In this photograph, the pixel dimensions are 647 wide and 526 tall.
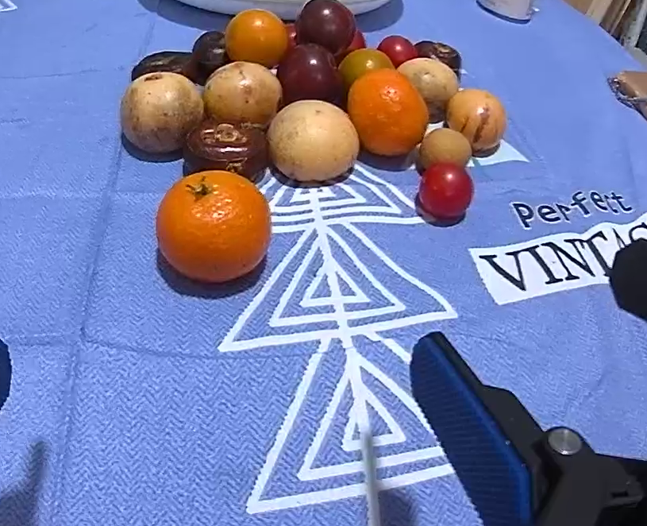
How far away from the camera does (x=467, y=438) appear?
0.299 feet

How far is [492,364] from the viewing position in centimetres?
18.5

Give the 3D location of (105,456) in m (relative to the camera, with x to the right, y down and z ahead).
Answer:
(-0.068, 0.066, 0.141)

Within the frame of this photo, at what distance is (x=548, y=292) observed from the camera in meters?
0.21

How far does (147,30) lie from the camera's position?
0.33 meters

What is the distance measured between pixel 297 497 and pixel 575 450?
0.10 m

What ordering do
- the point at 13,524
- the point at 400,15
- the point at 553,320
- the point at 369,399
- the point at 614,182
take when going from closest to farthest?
1. the point at 13,524
2. the point at 369,399
3. the point at 553,320
4. the point at 614,182
5. the point at 400,15

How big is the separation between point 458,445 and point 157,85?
21.3cm

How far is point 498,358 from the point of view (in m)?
0.19

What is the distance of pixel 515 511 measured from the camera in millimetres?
70

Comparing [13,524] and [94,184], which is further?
[94,184]

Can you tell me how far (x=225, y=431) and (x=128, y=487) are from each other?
3.7 cm

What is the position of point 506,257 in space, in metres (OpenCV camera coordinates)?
(0.091, 0.000, 0.229)

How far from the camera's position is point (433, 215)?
0.24 metres

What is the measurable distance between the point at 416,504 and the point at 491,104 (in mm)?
220

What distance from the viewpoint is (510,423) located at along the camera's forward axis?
84 mm

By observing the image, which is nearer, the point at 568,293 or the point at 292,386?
the point at 292,386

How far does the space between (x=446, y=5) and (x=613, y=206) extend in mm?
303

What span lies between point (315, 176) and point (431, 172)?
5.8 cm

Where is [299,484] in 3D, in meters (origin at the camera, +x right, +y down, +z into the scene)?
(-0.004, 0.072, 0.147)

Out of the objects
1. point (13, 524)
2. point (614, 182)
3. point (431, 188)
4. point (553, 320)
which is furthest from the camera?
point (614, 182)

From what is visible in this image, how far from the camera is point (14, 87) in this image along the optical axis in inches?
10.47
